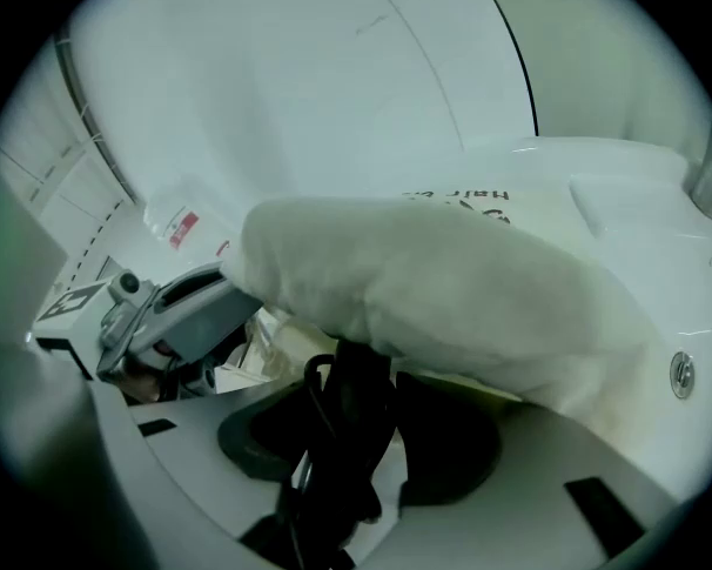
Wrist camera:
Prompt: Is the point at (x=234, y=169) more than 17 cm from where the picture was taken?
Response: Yes.

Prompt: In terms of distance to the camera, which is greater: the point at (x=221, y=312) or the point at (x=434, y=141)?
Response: point at (x=434, y=141)

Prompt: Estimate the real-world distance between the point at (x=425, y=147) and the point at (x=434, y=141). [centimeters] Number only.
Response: 1.4

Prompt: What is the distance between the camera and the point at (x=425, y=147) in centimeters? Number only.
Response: 19.9

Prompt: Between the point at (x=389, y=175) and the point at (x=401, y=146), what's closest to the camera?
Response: point at (x=401, y=146)

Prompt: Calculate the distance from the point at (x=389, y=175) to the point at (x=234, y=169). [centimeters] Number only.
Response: 44.8

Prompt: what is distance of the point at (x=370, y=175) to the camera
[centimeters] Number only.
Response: 27.9

